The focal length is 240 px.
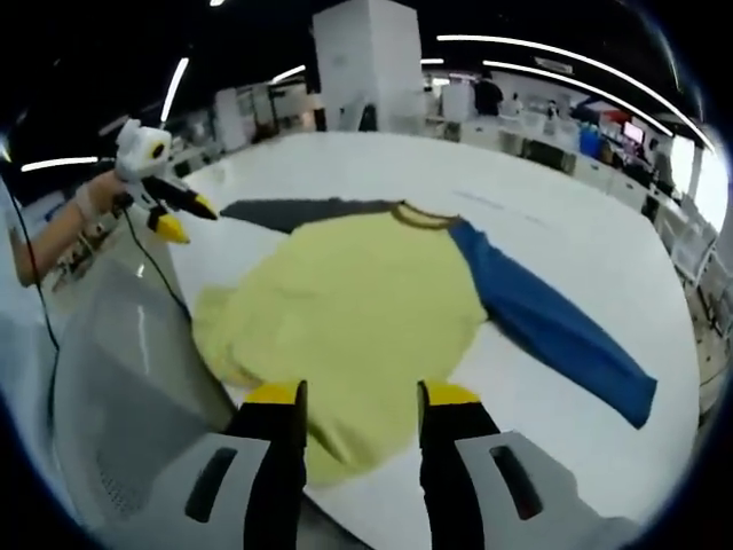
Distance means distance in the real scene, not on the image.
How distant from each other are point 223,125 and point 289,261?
631.5 centimetres

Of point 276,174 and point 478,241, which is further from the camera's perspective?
point 276,174

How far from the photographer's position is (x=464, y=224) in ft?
1.280

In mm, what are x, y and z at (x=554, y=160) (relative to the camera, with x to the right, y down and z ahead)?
(2400, -1431, 2065)

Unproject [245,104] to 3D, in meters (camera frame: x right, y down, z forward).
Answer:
(-2.900, -4.245, 4.422)

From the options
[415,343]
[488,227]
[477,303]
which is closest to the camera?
[415,343]

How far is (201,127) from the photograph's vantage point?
400.0 centimetres

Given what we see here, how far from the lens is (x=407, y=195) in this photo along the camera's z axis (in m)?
0.510

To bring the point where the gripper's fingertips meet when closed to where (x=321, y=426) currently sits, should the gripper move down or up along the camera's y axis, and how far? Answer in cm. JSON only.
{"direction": "down", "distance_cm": 6.6}

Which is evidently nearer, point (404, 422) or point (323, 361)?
point (404, 422)

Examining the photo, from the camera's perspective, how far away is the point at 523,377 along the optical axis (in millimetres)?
188

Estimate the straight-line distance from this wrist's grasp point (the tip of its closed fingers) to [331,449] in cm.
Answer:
9.7

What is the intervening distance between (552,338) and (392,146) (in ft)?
3.090

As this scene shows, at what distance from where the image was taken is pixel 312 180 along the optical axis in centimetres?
65.0

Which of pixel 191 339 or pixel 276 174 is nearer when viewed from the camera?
pixel 191 339

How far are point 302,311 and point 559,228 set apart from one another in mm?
513

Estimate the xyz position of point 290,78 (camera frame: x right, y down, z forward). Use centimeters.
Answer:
(-183.3, -501.5, 447.2)

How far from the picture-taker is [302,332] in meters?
0.256

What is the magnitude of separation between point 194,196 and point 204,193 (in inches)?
26.44

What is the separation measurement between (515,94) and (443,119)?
4.440 metres

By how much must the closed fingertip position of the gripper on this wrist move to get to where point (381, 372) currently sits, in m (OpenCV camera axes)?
(0.007, 0.035, 0.086)

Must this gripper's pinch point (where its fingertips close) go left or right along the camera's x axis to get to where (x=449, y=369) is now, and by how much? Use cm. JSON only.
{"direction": "right", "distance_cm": 7.1}

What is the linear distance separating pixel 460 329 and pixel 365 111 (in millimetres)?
2868

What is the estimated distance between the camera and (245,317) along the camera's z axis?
0.276 meters

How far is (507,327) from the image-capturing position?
0.763 feet

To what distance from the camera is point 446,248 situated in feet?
1.146

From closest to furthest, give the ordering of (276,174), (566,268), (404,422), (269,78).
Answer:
(404,422) → (566,268) → (276,174) → (269,78)
